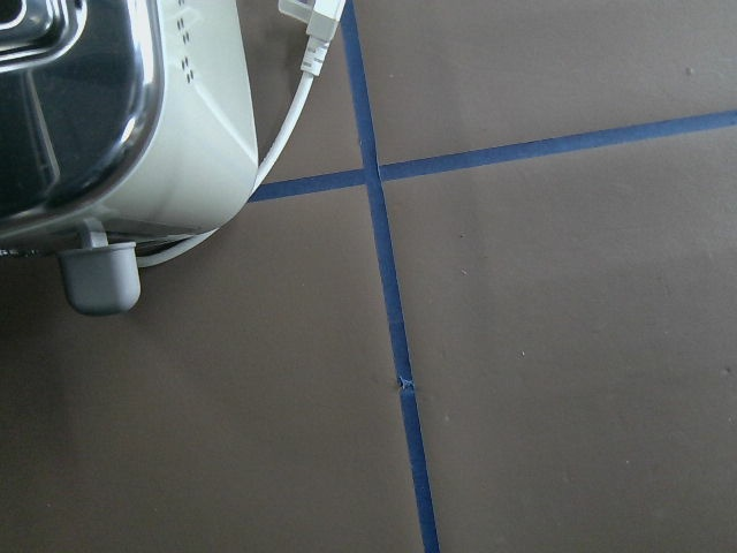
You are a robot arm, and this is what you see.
1. What is the true 3D distance from pixel (441, 504) to pixel (32, 201) in cm? No need to be exact.
29 cm.
2. What is the true 3D distance from pixel (536, 454) to pixel (273, 128) in cm? No need to be exact.
26 cm.
3. What is the true 3D distance from pixel (275, 463) to pixel (400, 27) in cm? No need to be exact.
28 cm.
4. What's the extra depth of pixel (275, 463) beyond pixel (32, 201) in cm? No need to be exact.
19 cm.
5. I'd like the distance from the camera to pixel (273, 128). Answer in cm. No need to be exact.
33 cm.
6. Let me know the depth of pixel (441, 504). Answer in cm. No need to be exact.
34 cm.
7. Distance of pixel (361, 204) from the lens in cm? No need to be exact.
33 cm.
8. So how far away from us is pixel (400, 27) in this picture in cm? No need to be exact.
33 cm.
